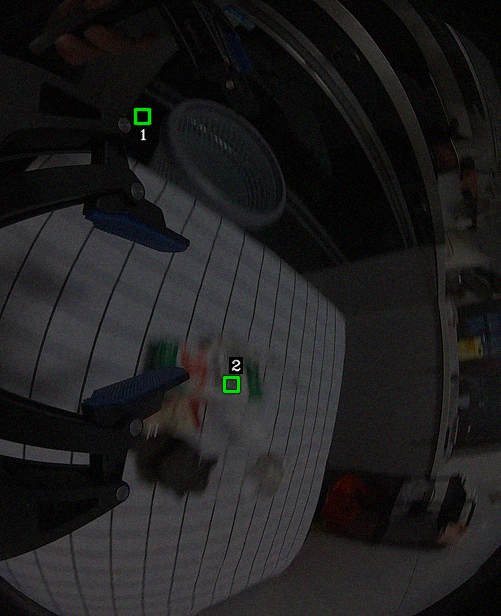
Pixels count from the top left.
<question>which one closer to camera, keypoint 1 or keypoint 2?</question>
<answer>Keypoint 2 sits closer.</answer>
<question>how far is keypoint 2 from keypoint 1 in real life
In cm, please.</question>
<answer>Estimated: 60.5 centimeters.</answer>
